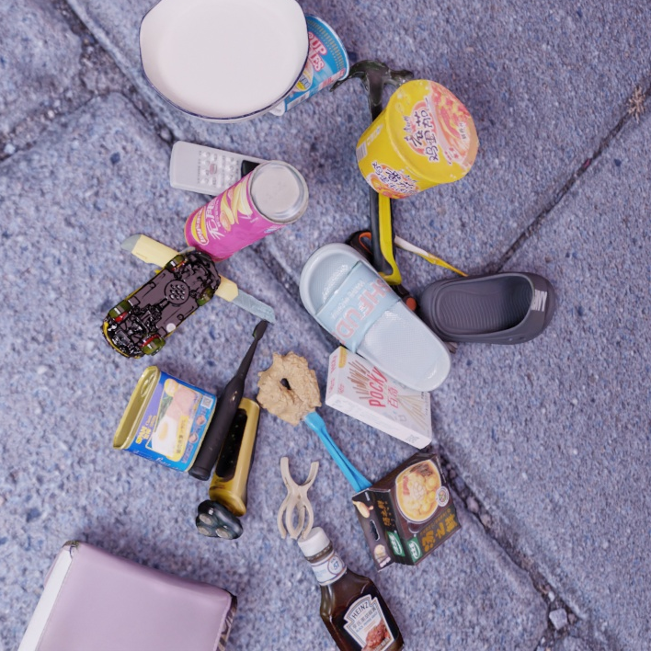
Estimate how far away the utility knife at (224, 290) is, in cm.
103.2
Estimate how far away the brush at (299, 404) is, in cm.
108.4
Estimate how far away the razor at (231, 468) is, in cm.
100.5
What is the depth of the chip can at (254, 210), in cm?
96.4
